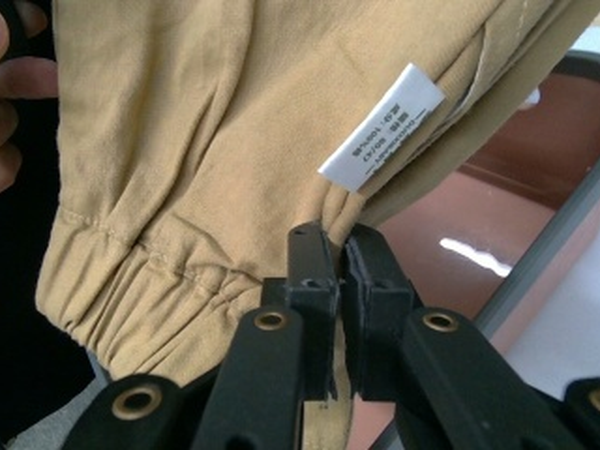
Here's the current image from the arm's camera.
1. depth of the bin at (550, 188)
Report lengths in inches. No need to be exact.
9 in.
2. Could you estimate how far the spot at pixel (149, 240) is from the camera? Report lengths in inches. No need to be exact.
6 in.
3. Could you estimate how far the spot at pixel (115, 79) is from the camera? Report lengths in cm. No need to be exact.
13 cm.
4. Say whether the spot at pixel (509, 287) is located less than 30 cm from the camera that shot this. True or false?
True.
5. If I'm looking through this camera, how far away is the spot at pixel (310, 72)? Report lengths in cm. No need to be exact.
11 cm.
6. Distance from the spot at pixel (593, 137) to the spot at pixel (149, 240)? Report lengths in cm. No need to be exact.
21 cm.
